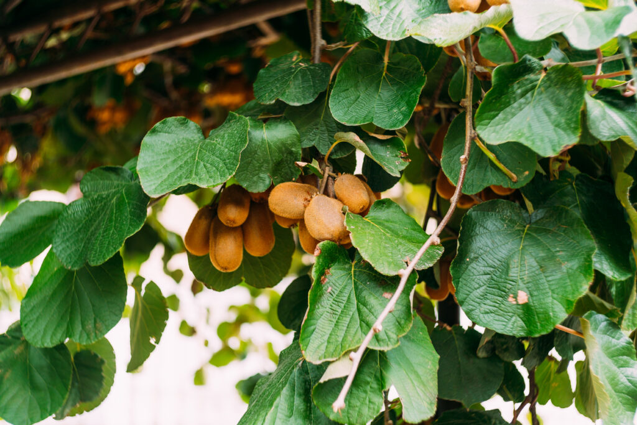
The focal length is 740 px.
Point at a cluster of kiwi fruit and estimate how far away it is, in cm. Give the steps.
Position in the image: (321, 208)
Opposite edges: (274, 213), (379, 198)
Size in pixels = √((379 − 274)² + (213 − 198)²) = 106 px
Actual size ≈ 11.7 cm
Depth = focal length × actual size / size in pixels = 740 × 11.7 / 106 = 81.7 cm
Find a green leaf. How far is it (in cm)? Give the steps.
Position in the image: (521, 267)
Opposite edges: (455, 284), (593, 247)
Size in pixels = √((593 − 455)² + (284 − 247)²) = 143 px
Actual size ≈ 15.7 cm
Depth = focal length × actual size / size in pixels = 740 × 15.7 / 143 = 81.2 cm
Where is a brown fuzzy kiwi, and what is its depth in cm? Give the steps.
Position in the image: (227, 246)
Opposite edges: (218, 216), (229, 270)
Size in pixels = √((229 − 218)² + (270 − 216)²) = 55 px
Actual size ≈ 6.9 cm
Depth = focal length × actual size / size in pixels = 740 × 6.9 / 55 = 92.8 cm
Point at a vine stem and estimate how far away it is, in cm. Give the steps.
Position in the image: (431, 238)
Opposite edges: (339, 409), (469, 39)
Size in pixels = √((469 − 339)² + (409 − 39)²) = 392 px
Actual size ≈ 39.4 cm
Depth = focal length × actual size / size in pixels = 740 × 39.4 / 392 = 74.4 cm
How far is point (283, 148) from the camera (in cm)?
86.1
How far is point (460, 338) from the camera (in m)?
1.02
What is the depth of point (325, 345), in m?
0.74
